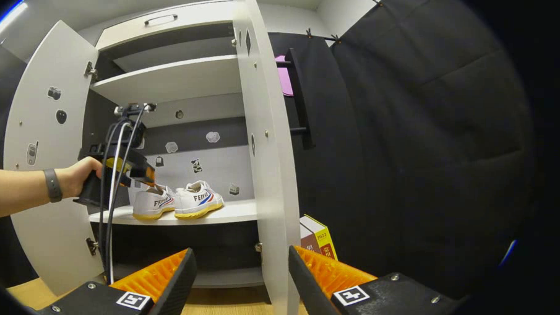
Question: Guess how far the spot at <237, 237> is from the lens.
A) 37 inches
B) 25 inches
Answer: B

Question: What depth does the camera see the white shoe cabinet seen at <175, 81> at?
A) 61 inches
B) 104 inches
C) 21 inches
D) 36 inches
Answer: C

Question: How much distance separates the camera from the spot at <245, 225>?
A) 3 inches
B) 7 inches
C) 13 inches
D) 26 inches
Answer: D

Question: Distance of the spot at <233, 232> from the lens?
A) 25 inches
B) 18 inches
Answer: A

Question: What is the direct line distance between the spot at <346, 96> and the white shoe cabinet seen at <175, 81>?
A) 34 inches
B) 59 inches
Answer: A

